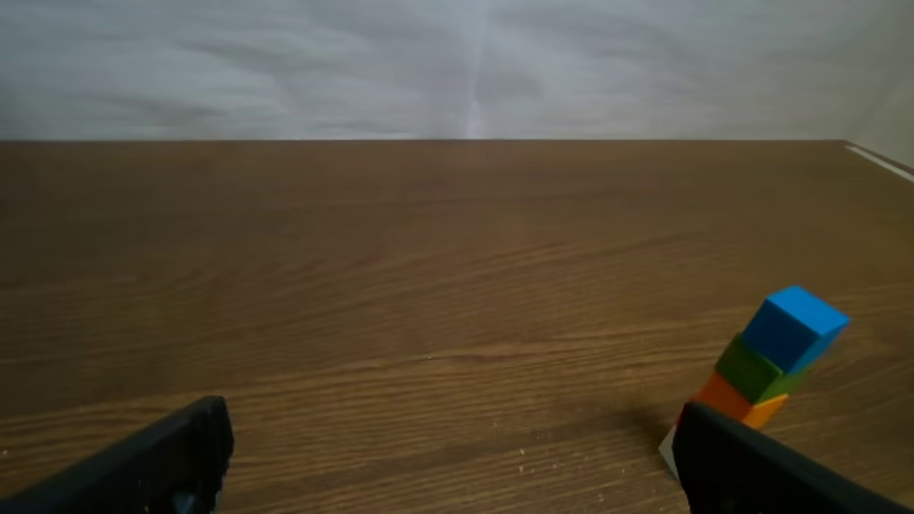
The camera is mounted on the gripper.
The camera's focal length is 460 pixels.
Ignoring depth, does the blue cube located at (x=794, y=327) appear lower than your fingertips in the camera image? no
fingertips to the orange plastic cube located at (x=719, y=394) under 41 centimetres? yes
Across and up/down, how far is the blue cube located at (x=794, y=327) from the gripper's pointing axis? right by 15.3 centimetres, down by 4.8 centimetres
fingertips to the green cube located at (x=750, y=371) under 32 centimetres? yes
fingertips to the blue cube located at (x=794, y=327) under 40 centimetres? yes
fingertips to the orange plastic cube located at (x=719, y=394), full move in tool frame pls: right by 14.3 centimetres, down by 10.7 centimetres, forward by 13.3 centimetres
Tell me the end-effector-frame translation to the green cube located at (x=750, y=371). right by 14.7 centimetres, down by 8.2 centimetres, forward by 12.3 centimetres
